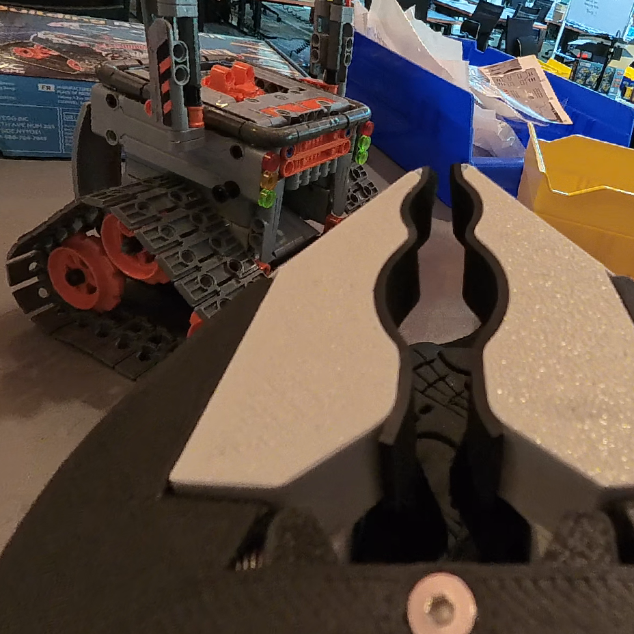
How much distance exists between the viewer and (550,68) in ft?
8.82

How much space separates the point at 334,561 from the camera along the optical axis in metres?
0.06

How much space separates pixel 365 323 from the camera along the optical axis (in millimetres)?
87

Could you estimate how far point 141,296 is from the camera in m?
0.30

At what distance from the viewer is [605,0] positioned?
396.4cm

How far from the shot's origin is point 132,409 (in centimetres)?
8.2

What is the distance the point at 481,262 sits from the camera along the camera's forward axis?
0.313ft

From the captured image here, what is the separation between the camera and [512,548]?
186 mm

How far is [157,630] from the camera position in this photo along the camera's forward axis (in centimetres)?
5.7
